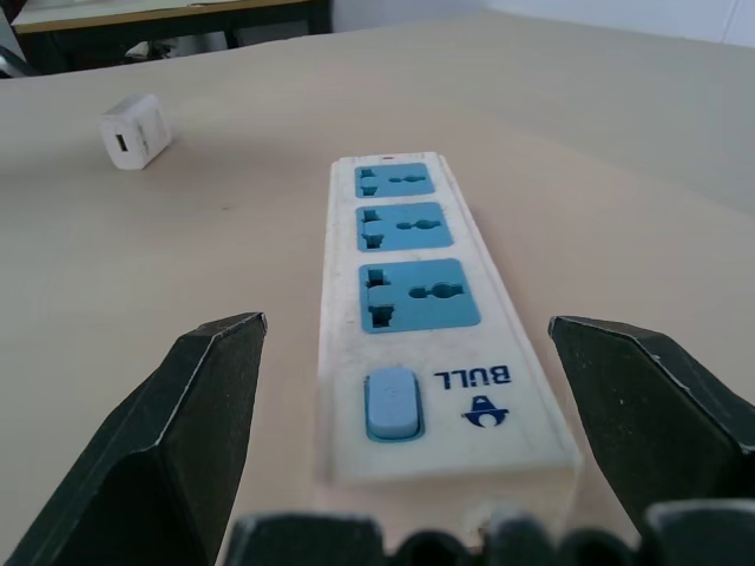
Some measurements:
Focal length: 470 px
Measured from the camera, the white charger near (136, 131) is 30.4 cm away.
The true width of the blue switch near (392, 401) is 1.2 cm.
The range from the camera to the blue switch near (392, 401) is 10.4 cm.
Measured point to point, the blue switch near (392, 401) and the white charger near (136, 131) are 28.6 cm apart.
